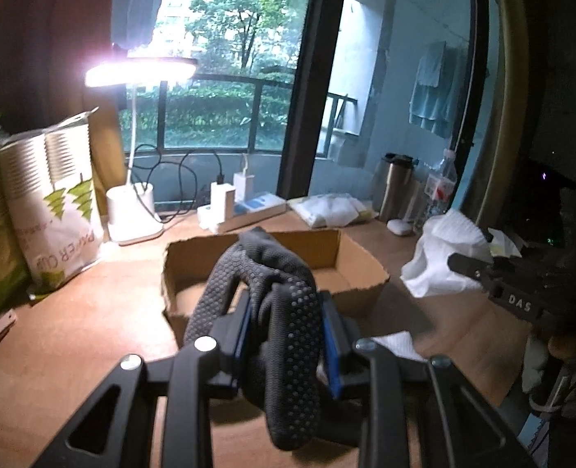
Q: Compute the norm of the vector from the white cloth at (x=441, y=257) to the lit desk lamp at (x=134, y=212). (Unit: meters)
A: 0.466 m
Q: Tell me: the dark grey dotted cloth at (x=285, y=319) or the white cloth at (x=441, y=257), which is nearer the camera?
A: The dark grey dotted cloth
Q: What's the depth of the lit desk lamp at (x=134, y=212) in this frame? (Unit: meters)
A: 0.387 m
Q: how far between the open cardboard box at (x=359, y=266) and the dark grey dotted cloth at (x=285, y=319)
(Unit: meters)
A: 0.279 m
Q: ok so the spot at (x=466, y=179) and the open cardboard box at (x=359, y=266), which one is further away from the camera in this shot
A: The spot at (x=466, y=179)
